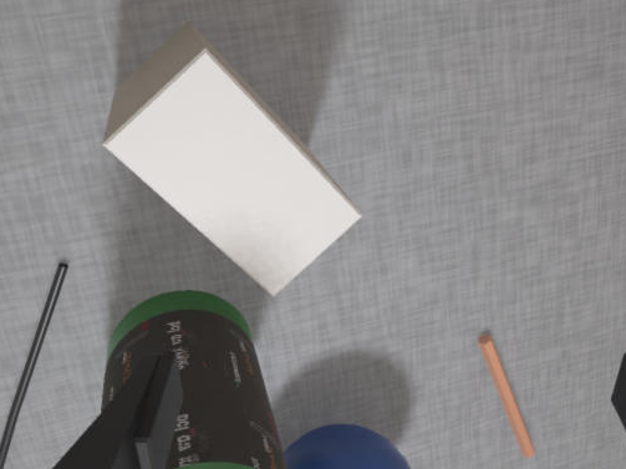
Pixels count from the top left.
the driver bit along-axis offset from the jaw tips - 14.3 centimeters
the box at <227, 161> along-axis offset from the jaw tips - 7.2 centimeters
the surface at <320, 258> along-axis offset from the jaw tips - 13.8 centimeters
the driver bit left or right of hand - right
L/R of the box w.r.t. gripper - left
Wrist camera up/down from the gripper axis toward the driver bit - down
